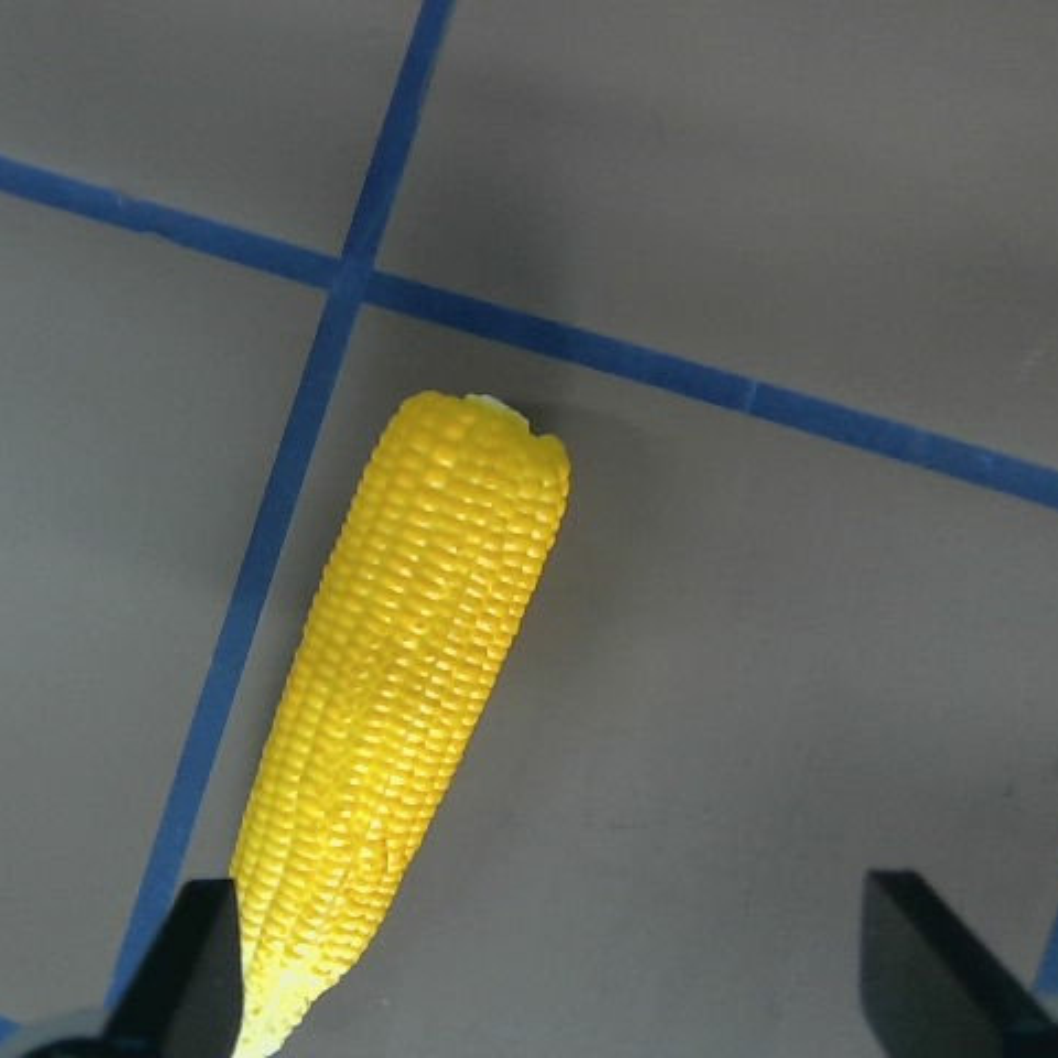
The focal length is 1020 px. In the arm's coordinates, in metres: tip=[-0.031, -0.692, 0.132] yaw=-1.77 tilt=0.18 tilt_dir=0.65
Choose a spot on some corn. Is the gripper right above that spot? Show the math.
Corn: at (435, 567)
Going straight down, the gripper lands at: (567, 746)
Error right in the image ~ -0.030 m
Error up in the image ~ 0.050 m
Image right, in the arm's axes = (cos(yaw), sin(yaw)) = (cos(-1.77), sin(-1.77)) = (-0.198, -0.980)
Image up, in the arm's axes = (-sin(yaw), cos(yaw)) = (0.980, -0.198)
Move = error right * image right + error up * image up = -0.030 * (-0.198, -0.980) + 0.050 * (0.980, -0.198) = (0.055, 0.019) m
Goal = tip + move = (-0.031, -0.692) + (0.055, 0.019) = (0.024, -0.673) m
Length of the move = sqrt(0.055**2 + 0.019**2) = 0.058 m
Lined up (within 0.02 m)? 0.058 >= 0.02, so no
